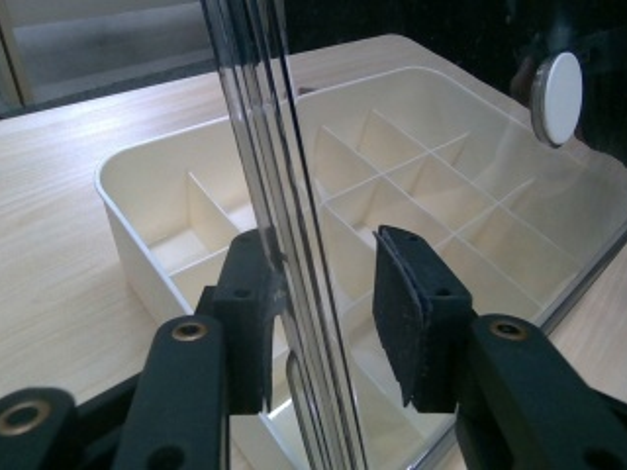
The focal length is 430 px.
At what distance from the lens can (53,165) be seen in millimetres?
299

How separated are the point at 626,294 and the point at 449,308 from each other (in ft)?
1.175

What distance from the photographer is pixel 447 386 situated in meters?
0.079

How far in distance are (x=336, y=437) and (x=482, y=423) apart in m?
0.043

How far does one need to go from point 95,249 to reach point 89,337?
0.062m

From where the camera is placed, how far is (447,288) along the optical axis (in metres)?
0.077

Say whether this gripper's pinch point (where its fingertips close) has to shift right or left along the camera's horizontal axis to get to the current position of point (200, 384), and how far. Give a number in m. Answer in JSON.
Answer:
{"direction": "left", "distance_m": 0.017}

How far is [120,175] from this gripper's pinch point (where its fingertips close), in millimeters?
156

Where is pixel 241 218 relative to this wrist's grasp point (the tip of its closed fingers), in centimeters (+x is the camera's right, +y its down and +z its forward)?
(-5.3, -1.9, 18.7)

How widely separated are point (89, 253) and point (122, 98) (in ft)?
0.574

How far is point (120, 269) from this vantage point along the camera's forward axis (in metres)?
0.257

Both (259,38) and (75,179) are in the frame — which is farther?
(75,179)

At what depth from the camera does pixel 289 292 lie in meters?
0.086

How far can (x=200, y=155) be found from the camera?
0.256 m

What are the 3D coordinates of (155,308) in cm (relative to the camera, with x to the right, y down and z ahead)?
(-8.4, 3.9, 22.0)

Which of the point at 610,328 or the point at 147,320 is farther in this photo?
the point at 610,328

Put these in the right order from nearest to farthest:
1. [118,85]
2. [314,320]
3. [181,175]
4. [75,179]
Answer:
1. [314,320]
2. [181,175]
3. [75,179]
4. [118,85]

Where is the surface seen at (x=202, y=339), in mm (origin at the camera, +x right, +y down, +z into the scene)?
(-18, 17, 66)

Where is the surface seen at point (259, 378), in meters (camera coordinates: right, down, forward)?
(-0.010, 0.026, 0.077)

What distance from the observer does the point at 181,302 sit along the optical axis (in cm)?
17.0

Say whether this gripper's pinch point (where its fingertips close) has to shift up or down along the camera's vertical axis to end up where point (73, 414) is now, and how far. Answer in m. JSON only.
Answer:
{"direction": "down", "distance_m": 0.017}

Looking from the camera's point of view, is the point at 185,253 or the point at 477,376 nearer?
the point at 477,376

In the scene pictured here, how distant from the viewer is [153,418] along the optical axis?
5.1 cm

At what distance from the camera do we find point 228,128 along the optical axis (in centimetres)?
25.9

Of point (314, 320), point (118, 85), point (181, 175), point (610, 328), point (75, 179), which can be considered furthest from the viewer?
point (118, 85)
